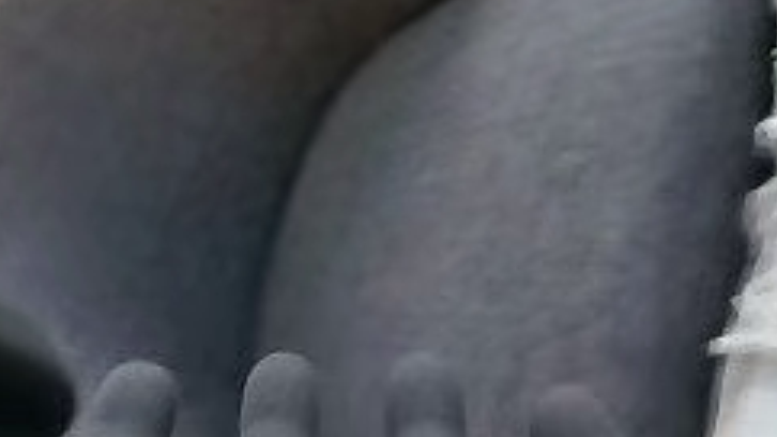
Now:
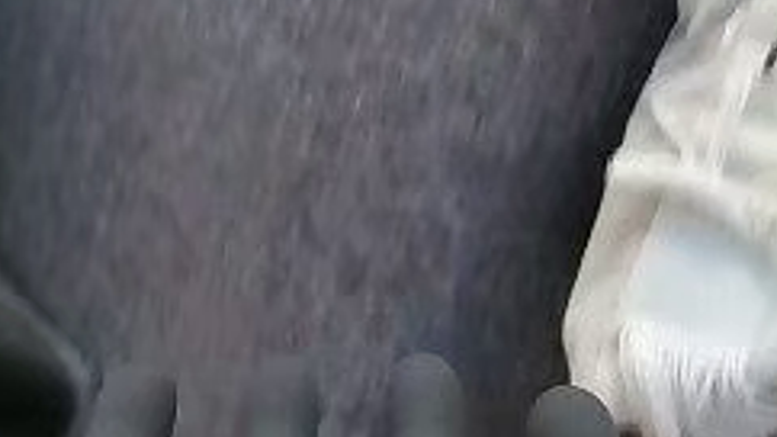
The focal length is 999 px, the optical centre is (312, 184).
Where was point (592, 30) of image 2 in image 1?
[700, 265]
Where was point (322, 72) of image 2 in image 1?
[509, 313]
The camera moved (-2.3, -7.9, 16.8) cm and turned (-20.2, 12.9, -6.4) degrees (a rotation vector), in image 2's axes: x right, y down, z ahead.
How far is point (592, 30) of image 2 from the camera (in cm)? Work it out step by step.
Same point in image 1: (700, 265)
Lens distortion: small
With the camera's turn undone = (700, 265) rotated by (20.2, -12.9, 6.4) degrees = (472, -59)
Disparity in x = 472 − 592 = -120 px
Pixels from centre = 472 − 312 = 160 px
Depth = (focal length × move right − pixels from centre × move ahead) / disparity = (999 × (-2.3) − 160 × 16.8) / (-120) = (-2297.7 − 2688) / (-120) = -4985.7 / (-120) = 41.5 cm
